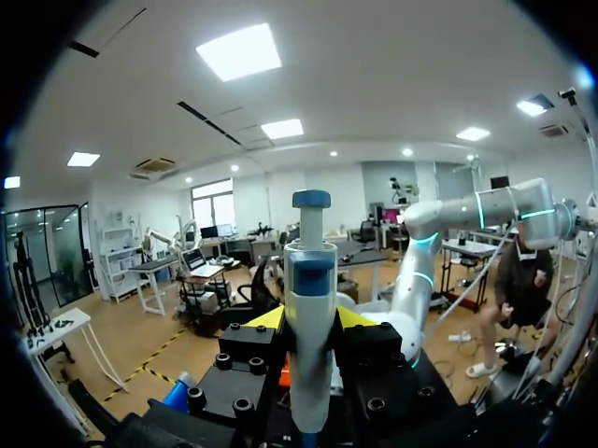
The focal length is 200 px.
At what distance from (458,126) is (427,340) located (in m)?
3.491

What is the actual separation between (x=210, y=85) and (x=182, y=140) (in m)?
1.409

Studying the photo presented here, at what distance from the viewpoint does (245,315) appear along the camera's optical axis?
128.5cm

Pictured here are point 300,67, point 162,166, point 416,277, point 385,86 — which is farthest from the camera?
point 162,166

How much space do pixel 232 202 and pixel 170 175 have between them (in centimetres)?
207.6

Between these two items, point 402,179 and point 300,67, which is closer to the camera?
point 300,67

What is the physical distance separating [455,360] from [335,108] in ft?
10.359

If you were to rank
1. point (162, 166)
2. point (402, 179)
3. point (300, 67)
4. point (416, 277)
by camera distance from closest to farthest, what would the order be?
point (416, 277), point (300, 67), point (162, 166), point (402, 179)

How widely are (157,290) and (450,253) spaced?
13.595 feet

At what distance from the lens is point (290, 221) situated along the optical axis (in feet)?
17.503

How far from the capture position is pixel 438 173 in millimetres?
4947

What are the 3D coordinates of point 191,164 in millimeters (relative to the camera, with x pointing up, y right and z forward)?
(1508, -2583, 3609)

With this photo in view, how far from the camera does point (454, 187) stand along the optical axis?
4907 millimetres

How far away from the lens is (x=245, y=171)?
15.878 ft

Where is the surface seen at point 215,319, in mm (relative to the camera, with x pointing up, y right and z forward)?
(-1130, -1224, 2215)

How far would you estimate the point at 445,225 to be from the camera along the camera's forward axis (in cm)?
46.4

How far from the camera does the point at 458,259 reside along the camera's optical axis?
132.02 inches

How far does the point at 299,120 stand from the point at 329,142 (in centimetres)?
107.6

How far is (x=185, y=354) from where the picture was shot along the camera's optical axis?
57.41 inches

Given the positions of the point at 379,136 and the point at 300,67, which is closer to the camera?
the point at 300,67

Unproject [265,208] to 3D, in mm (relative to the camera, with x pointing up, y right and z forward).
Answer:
(684, -1189, 5363)

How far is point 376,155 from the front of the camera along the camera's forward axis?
178.35 inches

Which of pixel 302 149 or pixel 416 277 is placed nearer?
pixel 416 277
